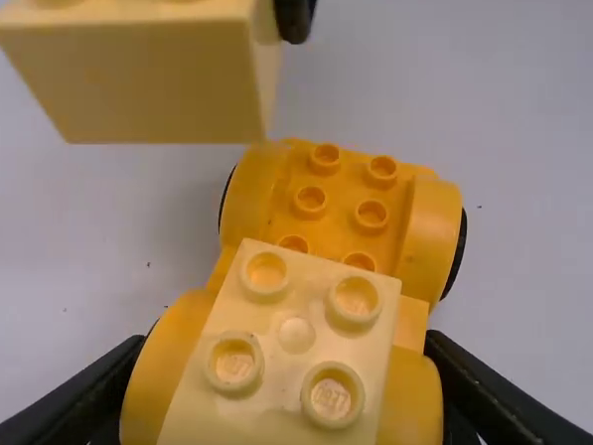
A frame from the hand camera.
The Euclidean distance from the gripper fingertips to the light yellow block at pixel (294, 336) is 3.1 cm.
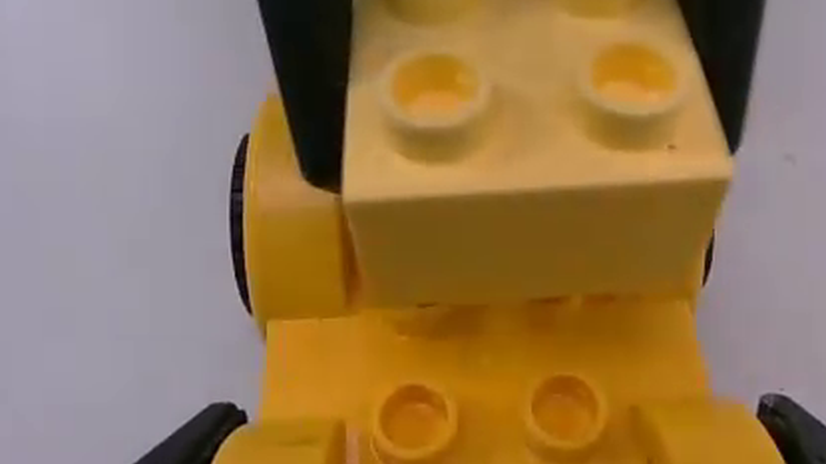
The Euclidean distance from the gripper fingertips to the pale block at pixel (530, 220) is 3.7 cm.
